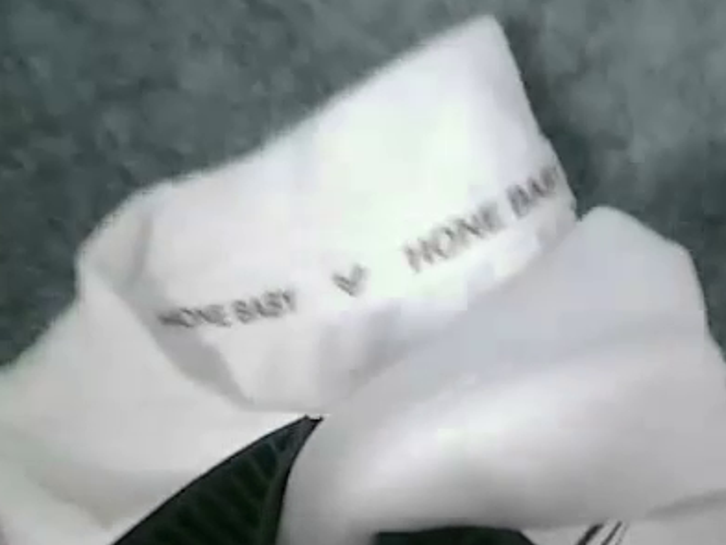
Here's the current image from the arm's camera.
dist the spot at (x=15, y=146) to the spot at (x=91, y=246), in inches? 0.9 inches
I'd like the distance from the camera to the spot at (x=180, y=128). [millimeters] 134 millimeters
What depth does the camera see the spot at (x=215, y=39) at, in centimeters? 13.0 centimeters
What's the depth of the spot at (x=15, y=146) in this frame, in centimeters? 13.6 centimeters
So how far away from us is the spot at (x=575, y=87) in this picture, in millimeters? 131 millimeters
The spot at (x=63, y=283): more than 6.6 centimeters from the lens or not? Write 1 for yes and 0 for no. 1
